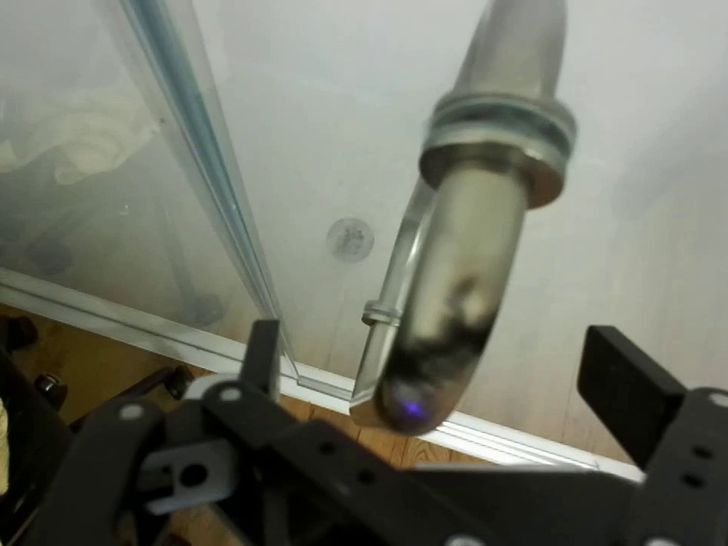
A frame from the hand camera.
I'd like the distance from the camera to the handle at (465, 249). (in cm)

Roughly 11.9 cm from the viewpoint.

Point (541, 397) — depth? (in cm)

Its depth is about 119.7 cm.

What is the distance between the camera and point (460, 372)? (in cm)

12.7 cm, roughly.

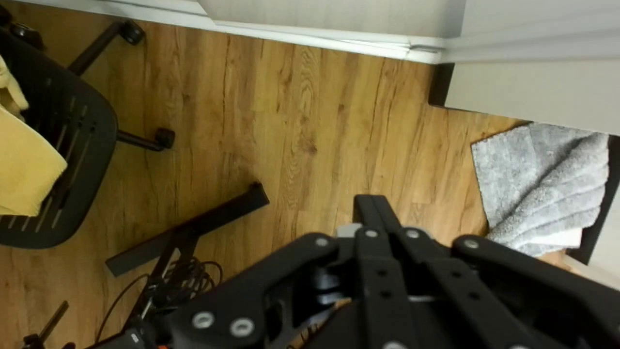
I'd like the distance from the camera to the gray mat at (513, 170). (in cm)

Roughly 136.4 cm from the viewpoint.

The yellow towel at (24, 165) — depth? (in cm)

Its depth is about 67.8 cm.

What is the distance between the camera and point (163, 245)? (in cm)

125.3 cm, roughly.

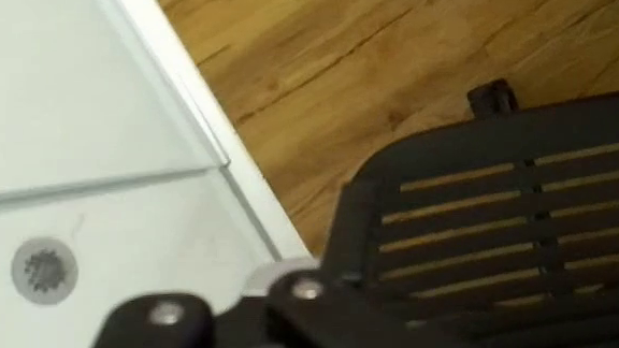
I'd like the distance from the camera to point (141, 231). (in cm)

Roughly 125.4 cm from the viewpoint.

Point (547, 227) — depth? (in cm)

Its depth is about 71.8 cm.

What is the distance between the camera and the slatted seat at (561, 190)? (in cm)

71.0 cm, roughly.

